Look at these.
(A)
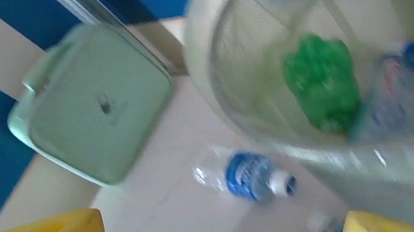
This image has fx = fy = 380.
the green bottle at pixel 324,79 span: 10.0 centimeters
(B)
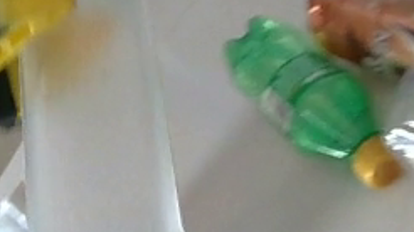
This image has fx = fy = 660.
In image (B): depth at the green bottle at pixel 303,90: 42.2 centimeters
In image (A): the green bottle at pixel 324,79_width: 5.6 centimeters
